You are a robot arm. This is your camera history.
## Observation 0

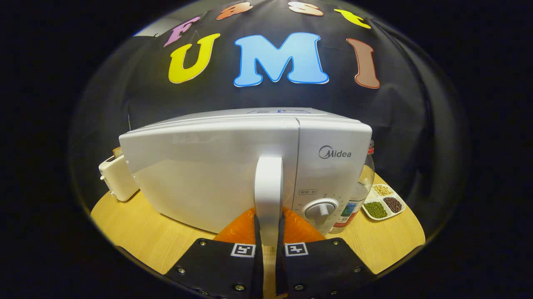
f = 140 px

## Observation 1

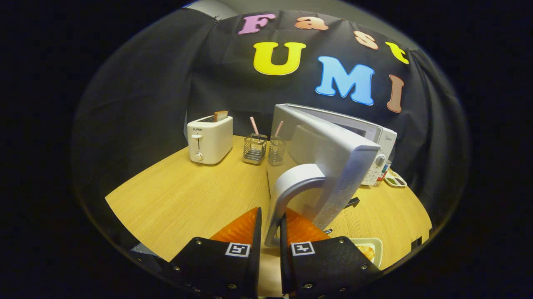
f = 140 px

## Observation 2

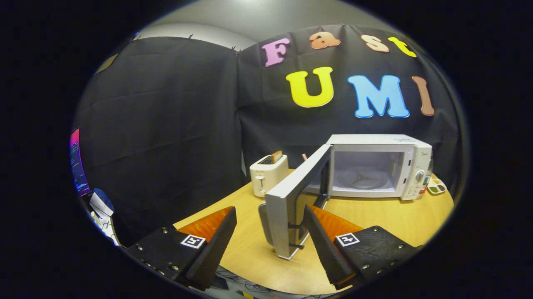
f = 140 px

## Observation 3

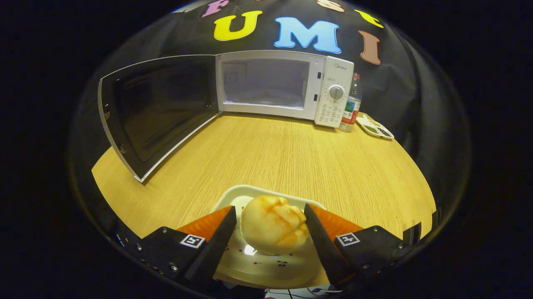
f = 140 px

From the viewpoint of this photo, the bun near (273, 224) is 4 inches away.
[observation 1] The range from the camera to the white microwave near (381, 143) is 13 inches.
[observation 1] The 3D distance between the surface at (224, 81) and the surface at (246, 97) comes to 8 inches.
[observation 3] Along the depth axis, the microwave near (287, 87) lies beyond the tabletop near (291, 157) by 3 inches.
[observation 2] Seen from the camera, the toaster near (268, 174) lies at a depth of 21 inches.
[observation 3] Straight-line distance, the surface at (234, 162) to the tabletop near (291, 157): 4 inches.
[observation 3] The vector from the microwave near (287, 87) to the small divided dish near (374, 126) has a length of 16 inches.
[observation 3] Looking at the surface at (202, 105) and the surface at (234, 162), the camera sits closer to the surface at (234, 162).
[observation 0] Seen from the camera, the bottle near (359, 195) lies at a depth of 6 inches.
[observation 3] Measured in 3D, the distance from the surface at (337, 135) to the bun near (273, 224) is 14 inches.
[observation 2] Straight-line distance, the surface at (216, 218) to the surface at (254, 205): 17 inches.
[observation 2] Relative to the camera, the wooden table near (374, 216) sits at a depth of 12 inches.
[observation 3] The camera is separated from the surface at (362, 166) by 10 inches.
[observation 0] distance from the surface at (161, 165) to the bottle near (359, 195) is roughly 11 inches
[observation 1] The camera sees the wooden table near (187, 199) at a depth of 11 inches.
